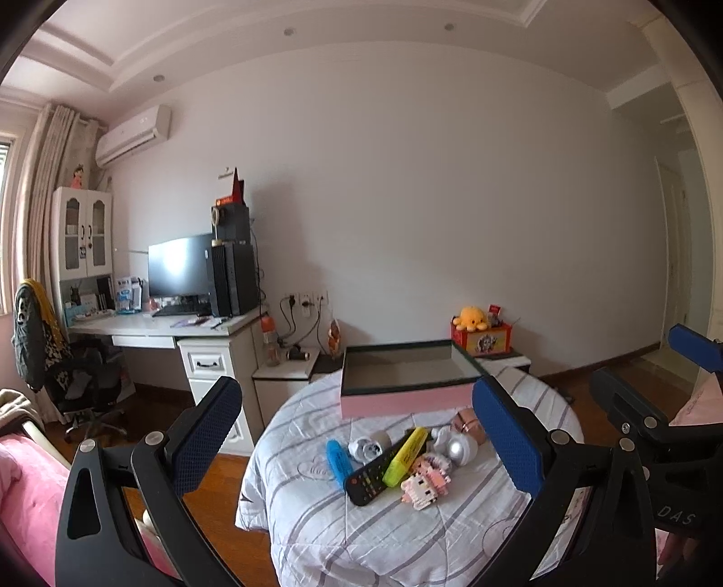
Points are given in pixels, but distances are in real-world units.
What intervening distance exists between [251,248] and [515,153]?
1801 millimetres

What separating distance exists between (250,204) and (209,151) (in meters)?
0.553

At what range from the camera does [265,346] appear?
1.383 m

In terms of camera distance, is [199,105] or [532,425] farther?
[199,105]

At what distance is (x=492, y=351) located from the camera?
1.415 metres

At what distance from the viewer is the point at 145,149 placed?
151.1cm

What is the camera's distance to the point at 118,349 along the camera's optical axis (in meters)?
1.639

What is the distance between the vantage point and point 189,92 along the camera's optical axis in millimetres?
1449

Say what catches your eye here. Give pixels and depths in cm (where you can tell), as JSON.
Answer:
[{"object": "pink box", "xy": [406, 398], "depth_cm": 45.9}, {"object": "cloth-covered desk", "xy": [406, 542]}, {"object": "blue marker", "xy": [338, 463], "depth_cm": 32.7}]

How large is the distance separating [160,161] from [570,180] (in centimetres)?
306.4

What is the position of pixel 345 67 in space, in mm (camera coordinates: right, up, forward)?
(-59, 1569, 1418)

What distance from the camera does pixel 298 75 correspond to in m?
1.435

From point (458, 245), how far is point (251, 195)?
1287mm

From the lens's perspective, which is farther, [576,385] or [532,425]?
[576,385]

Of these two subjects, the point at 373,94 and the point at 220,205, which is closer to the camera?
the point at 220,205

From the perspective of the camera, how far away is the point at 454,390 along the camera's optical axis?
0.457m

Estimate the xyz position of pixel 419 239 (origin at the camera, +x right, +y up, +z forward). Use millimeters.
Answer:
(372, 336, 1556)

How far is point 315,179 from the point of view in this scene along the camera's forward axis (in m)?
1.529
